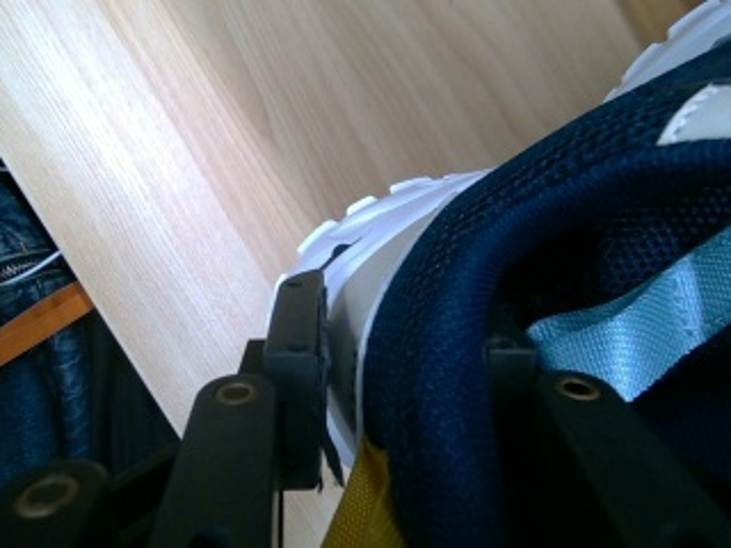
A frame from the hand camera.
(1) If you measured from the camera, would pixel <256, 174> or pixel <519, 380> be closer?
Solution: pixel <519, 380>
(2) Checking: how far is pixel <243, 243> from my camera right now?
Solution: 251 mm
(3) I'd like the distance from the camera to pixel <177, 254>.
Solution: 249 mm
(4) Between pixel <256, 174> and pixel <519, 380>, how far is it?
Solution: 200 mm
